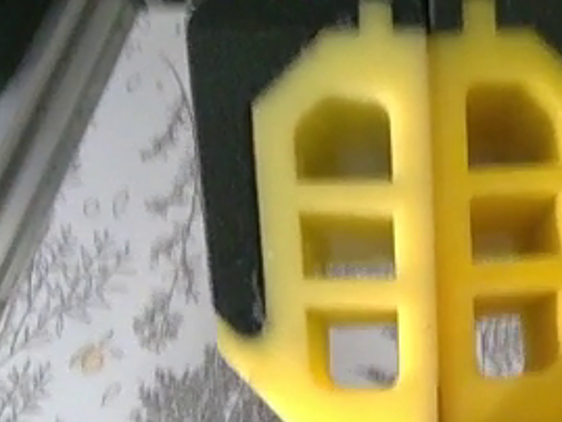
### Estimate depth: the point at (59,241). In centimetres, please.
The point at (59,241) sits about 34.4 cm away.

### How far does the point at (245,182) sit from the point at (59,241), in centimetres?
About 26.3 cm apart.

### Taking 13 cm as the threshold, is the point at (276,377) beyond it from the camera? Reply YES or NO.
NO.

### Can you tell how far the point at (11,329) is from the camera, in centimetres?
Depth: 33.2 cm.

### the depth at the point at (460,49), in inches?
Around 3.6 in.

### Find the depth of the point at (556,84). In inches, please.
It's about 3.5 in away.

